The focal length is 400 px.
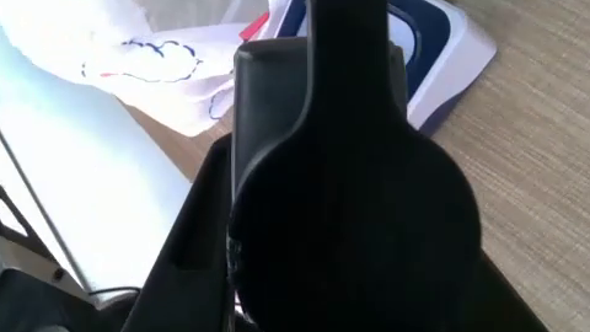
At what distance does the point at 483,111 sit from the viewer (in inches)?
8.94

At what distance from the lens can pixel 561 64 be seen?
208 mm

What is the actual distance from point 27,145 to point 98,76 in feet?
7.723

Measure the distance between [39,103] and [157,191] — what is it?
1.098 meters

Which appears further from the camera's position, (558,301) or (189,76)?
(189,76)

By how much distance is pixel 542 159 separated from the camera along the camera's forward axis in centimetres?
21.2

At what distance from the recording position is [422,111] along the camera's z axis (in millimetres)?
204

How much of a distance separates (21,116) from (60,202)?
2.218 ft

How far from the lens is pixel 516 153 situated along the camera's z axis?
219mm

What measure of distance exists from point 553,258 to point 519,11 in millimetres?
129

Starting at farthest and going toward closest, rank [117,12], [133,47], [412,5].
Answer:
1. [117,12]
2. [133,47]
3. [412,5]

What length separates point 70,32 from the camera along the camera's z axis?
1.043ft

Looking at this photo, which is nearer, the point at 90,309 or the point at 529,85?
the point at 529,85

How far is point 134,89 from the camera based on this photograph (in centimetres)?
31.7

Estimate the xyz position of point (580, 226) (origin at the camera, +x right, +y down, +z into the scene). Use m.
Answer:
(0.140, 0.030, 0.205)

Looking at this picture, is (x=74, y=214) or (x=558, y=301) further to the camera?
(x=74, y=214)

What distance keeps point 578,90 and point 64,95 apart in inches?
89.27

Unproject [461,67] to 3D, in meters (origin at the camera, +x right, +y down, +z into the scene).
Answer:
(0.080, -0.048, 0.199)

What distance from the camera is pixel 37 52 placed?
11.41 inches

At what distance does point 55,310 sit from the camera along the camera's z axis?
368 mm

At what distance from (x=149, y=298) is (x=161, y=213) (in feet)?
5.285

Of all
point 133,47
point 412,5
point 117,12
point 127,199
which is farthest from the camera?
point 127,199

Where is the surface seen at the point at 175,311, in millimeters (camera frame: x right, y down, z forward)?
(-22, 27, 73)
